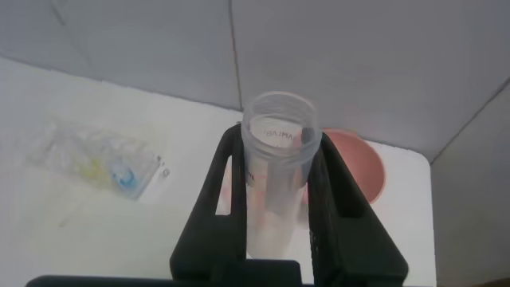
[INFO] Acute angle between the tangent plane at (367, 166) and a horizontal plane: 61°
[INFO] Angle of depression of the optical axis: 52°
